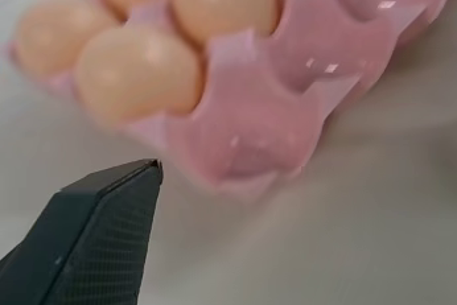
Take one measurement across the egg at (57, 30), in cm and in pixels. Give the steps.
Actual span: about 3.3 cm
Endpoints: (19, 65), (89, 3)
Apparent span = sqrt((89 - 19)^2 + (65 - 3)^2) = 94 px
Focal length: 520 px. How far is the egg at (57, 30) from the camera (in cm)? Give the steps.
Distance from the camera = focal length * actual span / apparent span = 520 * 3.3 / 94 = 18.3 cm
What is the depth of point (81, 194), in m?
0.074
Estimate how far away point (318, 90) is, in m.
0.164
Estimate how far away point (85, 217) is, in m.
0.069
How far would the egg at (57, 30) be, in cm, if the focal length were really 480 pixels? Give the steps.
Distance from the camera = focal length * actual span / apparent span = 480 * 3.3 / 94 = 16.9 cm
